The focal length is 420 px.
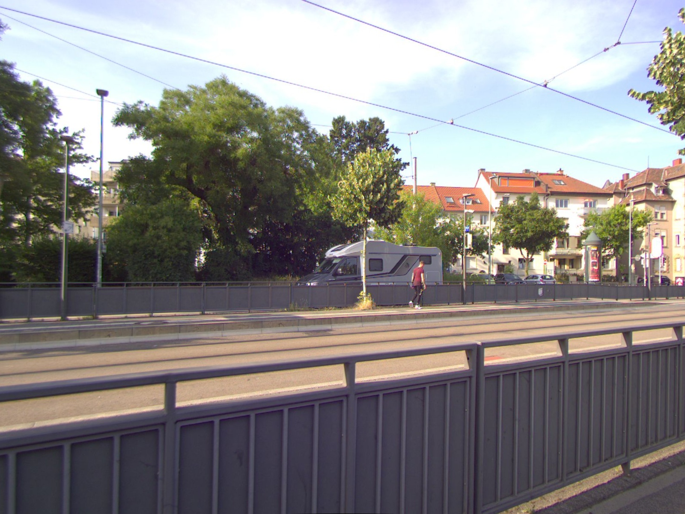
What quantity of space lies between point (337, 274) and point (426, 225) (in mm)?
16759

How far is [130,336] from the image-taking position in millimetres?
9292

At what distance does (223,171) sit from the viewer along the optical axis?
26.1 metres

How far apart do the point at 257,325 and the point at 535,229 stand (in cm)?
4620

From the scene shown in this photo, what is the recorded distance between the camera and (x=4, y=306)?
10.6 m

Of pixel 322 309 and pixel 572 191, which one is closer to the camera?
pixel 322 309

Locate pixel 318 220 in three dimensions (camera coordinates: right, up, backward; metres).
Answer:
(-1.92, 2.82, -34.23)

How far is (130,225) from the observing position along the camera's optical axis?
763 inches

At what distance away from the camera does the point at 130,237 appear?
18813 millimetres

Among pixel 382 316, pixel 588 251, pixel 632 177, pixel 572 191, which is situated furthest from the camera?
pixel 632 177

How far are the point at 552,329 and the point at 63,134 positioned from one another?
13.9 metres

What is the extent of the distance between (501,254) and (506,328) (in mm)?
53590

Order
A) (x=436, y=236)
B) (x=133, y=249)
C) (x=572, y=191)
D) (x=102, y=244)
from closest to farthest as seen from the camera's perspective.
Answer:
(x=102, y=244)
(x=133, y=249)
(x=436, y=236)
(x=572, y=191)

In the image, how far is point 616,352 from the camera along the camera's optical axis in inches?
255

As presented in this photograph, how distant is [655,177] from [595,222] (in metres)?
22.9

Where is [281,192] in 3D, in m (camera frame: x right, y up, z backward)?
(-3.62, 3.68, -24.90)

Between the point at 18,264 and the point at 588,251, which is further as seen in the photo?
the point at 588,251

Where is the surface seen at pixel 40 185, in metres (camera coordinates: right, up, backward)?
(-24.90, 5.63, -35.01)

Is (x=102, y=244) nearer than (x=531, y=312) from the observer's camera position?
No

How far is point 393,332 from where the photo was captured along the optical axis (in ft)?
34.1

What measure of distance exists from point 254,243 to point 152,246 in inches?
440

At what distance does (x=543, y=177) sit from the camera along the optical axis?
64.5 m

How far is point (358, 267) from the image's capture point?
58.8ft
